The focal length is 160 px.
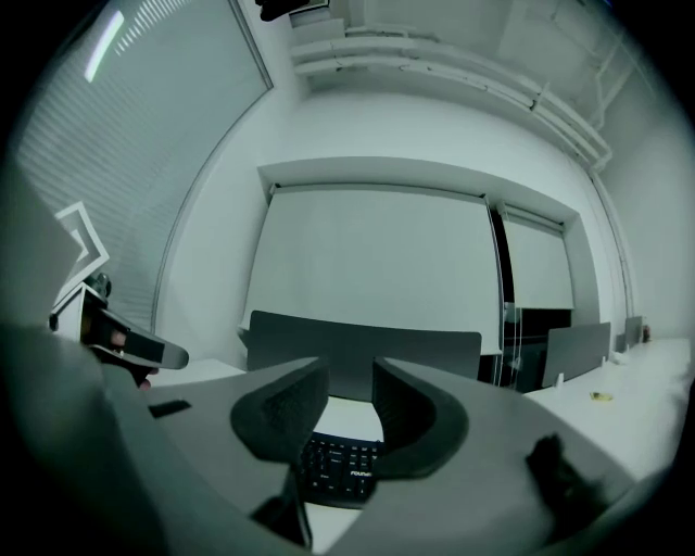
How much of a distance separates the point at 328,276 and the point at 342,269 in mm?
64

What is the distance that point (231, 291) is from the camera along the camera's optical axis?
2.131 ft

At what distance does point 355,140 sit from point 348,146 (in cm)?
5.6

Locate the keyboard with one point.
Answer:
(342,467)

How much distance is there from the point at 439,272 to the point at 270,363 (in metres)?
0.707

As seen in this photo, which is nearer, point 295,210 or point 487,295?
point 487,295

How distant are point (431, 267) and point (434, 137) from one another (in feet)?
2.206

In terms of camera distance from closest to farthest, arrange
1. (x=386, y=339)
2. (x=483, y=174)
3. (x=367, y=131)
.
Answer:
1. (x=386, y=339)
2. (x=483, y=174)
3. (x=367, y=131)

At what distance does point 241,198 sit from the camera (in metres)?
0.632

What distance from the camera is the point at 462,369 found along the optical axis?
0.384 metres

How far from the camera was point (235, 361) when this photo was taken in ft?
2.159

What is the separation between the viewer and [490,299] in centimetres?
57.7

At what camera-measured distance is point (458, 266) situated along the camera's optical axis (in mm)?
619

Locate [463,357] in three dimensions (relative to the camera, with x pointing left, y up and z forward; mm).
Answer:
(-326, -232, 390)

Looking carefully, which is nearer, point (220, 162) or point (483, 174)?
point (220, 162)

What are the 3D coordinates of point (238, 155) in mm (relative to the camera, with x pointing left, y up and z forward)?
(500, 544, 547)

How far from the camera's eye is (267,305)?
0.673 metres

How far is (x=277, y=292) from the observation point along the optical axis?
0.679 m
